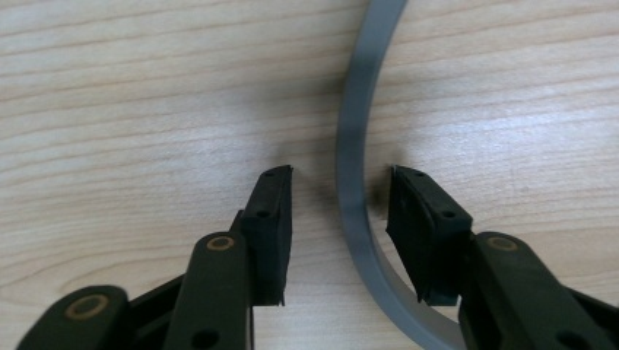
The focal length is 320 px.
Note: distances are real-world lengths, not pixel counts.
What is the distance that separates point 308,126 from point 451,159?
1.87 inches

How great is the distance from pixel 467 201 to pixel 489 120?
0.029 m

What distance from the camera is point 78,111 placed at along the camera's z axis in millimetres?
98

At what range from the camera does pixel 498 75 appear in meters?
0.090

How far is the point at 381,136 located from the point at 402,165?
0.48 inches

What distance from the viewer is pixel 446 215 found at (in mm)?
70

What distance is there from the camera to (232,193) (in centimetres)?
11.0

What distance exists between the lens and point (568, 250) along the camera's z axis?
116 mm

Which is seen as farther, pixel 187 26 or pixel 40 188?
pixel 40 188

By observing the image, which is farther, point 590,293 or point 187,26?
point 590,293

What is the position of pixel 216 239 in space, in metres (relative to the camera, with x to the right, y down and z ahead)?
(-0.020, 0.014, 0.067)

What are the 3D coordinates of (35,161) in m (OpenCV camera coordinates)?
(-0.093, -0.005, 0.106)

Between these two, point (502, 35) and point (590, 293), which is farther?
point (590, 293)

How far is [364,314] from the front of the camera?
13.3 centimetres

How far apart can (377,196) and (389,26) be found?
0.047 metres

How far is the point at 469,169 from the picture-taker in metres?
0.103

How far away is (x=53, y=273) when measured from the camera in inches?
5.06
